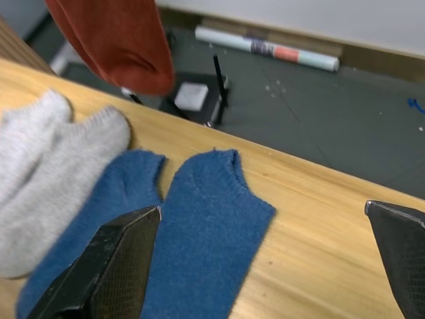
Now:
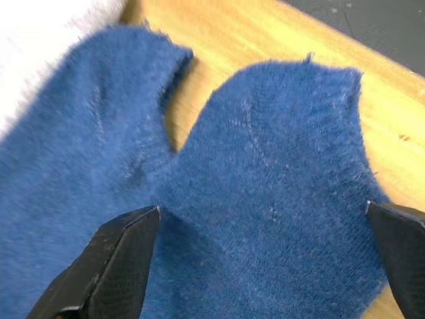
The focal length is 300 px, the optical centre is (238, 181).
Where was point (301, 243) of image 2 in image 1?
[225, 227]
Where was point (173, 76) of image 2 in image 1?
[157, 168]
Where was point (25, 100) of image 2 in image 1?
[85, 195]
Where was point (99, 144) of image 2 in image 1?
[126, 207]
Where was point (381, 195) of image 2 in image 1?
[256, 199]
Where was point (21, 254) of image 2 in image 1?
hidden
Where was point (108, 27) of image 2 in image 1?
[122, 152]
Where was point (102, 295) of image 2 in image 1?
on the gripper
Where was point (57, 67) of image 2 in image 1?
[99, 176]
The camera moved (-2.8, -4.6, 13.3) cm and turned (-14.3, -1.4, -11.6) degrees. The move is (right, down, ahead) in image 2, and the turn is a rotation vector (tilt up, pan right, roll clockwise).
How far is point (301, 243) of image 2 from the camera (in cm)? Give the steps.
In image 1: (225, 227)
Lens distortion: small
Corrected for the turn = (225, 227) rotated by (14.3, 1.4, 11.6) degrees = (231, 149)
Shift in y = 149 − 243 = -94 px
Pixels from centre = 149 − 181 = -32 px
Depth = (focal length × move down − pixels from centre × move ahead) / shift = (300 × (-4.6) − (-32) × 13.3) / (-94) = (-1380 − (-425.6)) / (-94) = -954.4 / (-94) = 10.2 cm
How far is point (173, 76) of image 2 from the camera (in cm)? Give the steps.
In image 1: (157, 168)
Lens distortion: small
Corrected for the turn = (157, 168) rotated by (14.3, 1.4, 11.6) degrees = (173, 75)
Shift in y = 75 − 76 = -1 px, too small to triangulate
Depth ≈ 12.8 cm
